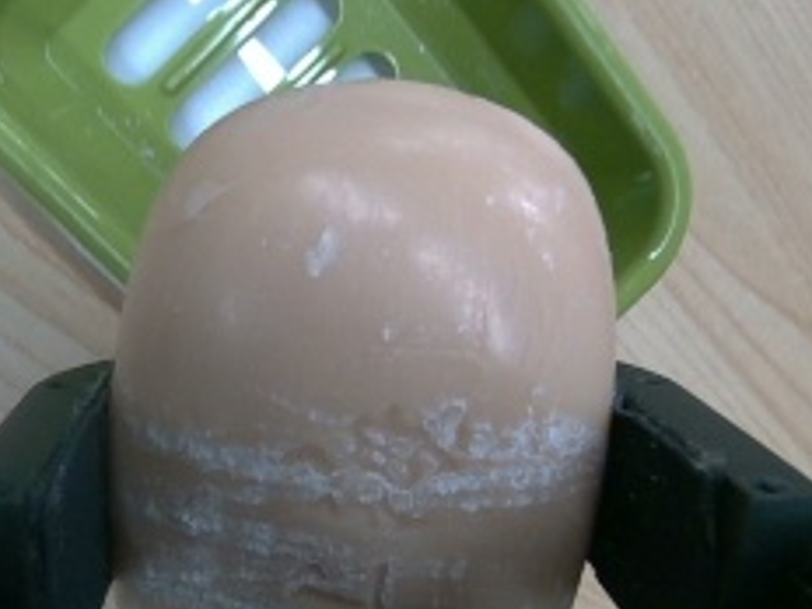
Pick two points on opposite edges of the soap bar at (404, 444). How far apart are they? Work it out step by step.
Physical size: about 5.0 cm
Opposite edges: (113, 444), (603, 444)
Size in pixels = 603 - 113 = 490 px
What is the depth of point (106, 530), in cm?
8.5
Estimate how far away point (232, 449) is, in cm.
7.0
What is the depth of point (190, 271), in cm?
6.9
